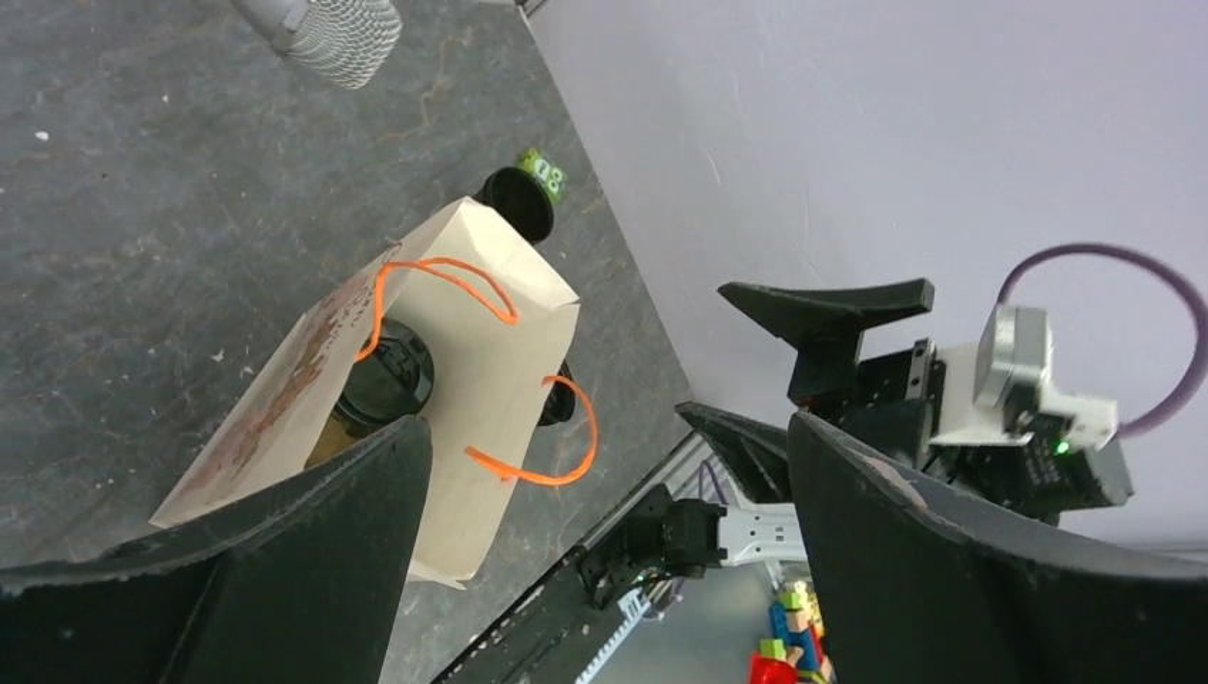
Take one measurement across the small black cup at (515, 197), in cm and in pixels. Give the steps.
Physical size ~ 8.5 cm
Endpoints: (490, 177), (551, 226)
Size in the image = sqrt((551 - 490)**2 + (226 - 177)**2) = 78 px
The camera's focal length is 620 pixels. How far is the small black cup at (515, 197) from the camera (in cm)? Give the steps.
Depth = focal length * physical size / size in the image = 620 * 8.5 / 78 = 67.6 cm
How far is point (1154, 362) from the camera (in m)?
0.687
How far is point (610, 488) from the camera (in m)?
0.811
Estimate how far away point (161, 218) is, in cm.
50.9
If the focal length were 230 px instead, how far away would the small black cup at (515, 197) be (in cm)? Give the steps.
Depth = focal length * physical size / size in the image = 230 * 8.5 / 78 = 25.1 cm
